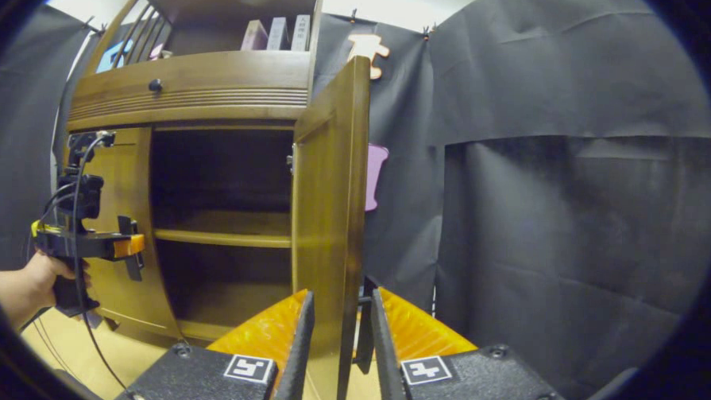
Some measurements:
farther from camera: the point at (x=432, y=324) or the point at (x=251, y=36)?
That would be the point at (x=251, y=36).
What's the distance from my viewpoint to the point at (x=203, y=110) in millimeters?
Around 288 mm.
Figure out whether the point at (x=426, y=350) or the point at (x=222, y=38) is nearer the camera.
The point at (x=426, y=350) is closest.
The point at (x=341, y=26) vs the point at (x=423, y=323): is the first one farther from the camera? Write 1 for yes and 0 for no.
1
